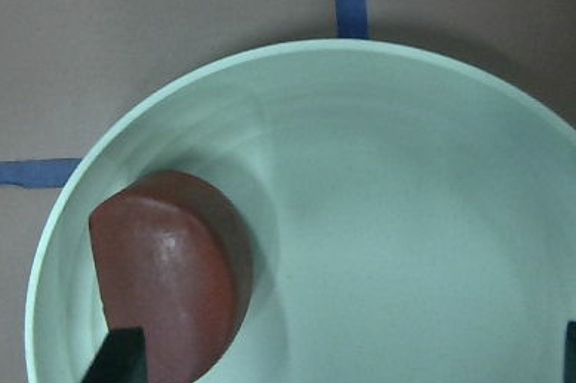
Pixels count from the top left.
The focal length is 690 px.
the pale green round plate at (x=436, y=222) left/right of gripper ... right
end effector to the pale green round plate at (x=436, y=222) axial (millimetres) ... 63
